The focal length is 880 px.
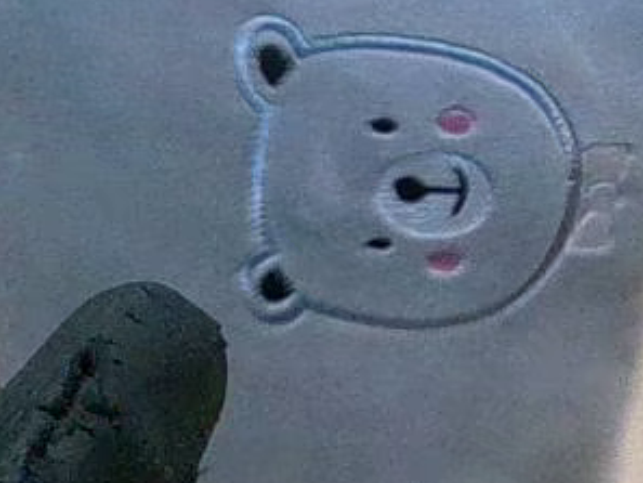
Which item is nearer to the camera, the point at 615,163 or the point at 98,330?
the point at 98,330

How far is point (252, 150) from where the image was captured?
24.9 centimetres

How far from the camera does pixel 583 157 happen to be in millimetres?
240

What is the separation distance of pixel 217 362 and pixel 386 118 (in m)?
0.146

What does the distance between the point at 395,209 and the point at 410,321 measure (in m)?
0.035

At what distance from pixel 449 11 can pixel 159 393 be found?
17.2 cm

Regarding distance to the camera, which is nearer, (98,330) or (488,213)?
(98,330)

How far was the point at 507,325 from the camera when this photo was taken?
10.29 inches

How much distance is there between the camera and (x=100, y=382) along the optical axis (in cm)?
8.0

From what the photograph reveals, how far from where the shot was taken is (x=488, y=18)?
0.233 meters

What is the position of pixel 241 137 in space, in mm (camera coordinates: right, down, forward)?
(-22, -28, 249)

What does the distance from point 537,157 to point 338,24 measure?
0.065m

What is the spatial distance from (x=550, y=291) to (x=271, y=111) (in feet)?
0.316

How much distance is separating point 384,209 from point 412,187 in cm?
1.0

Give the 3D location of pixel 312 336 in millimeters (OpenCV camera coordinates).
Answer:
(-2, 29, 266)

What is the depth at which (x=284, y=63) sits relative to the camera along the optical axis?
0.243m

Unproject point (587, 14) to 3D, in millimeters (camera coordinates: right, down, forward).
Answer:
(71, -61, 231)

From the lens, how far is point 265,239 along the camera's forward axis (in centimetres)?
25.8

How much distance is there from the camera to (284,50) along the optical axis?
9.54 inches

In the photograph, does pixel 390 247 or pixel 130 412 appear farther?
pixel 390 247

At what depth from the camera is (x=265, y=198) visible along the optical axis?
0.831 ft
